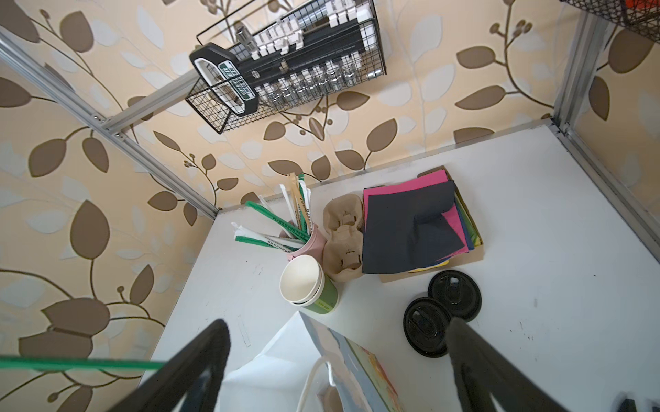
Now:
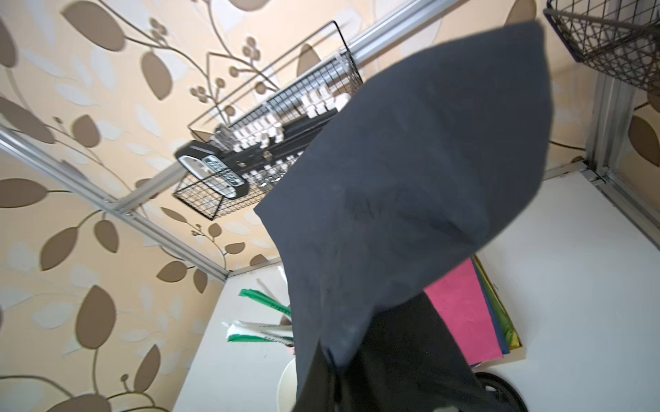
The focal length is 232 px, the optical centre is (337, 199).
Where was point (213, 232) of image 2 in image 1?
[206, 164]
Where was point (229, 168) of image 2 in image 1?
[243, 77]
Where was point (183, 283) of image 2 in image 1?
[173, 213]
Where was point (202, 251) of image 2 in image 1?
[193, 185]
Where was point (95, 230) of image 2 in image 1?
[84, 147]
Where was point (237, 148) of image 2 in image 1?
[255, 55]
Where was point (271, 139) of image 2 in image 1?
[291, 47]
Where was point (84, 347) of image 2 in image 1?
[80, 256]
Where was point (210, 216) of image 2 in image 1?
[219, 129]
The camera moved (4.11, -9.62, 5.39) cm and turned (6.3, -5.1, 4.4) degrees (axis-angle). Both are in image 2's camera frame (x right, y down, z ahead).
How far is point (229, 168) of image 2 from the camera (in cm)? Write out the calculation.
Match in image 1: (243, 77)
Lens distortion: small, but non-square pixels can throw off triangulation
Estimated depth: about 39.9 cm
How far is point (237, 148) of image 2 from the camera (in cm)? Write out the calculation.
Match in image 1: (255, 55)
Lens distortion: small, but non-square pixels can throw off triangulation
Estimated depth: about 36.4 cm
